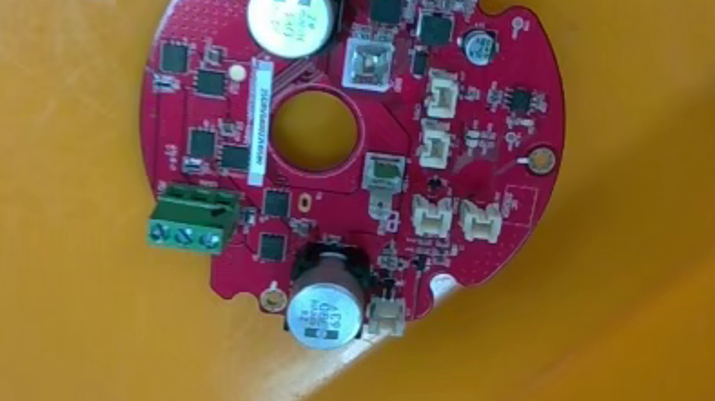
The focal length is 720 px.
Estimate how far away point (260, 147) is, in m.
0.154
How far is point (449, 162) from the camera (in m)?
0.156
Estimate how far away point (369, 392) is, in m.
0.188
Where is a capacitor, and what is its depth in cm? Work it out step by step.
Position in the image: (325, 305)
Endpoints: (296, 338), (357, 278)
Span in pixels = sqrt((357 - 296)^2 + (338 - 278)^2) = 86 px
Physical span: about 1.7 cm
Depth = focal length * physical span / span in pixels = 720 * 1.7 / 86 = 14.2 cm
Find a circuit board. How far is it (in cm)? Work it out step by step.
Position in the image: (458, 136)
Endpoints: (166, 15), (532, 230)
Span in pixels = sqrt((532 - 166)^2 + (230 - 15)^2) = 424 px
Physical span: about 9.2 cm
Depth = focal length * physical span / span in pixels = 720 * 9.2 / 424 = 15.6 cm
